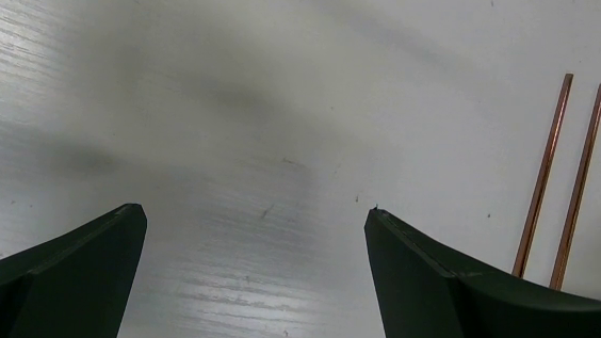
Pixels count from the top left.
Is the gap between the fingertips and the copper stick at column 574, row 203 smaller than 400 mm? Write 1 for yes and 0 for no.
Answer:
1
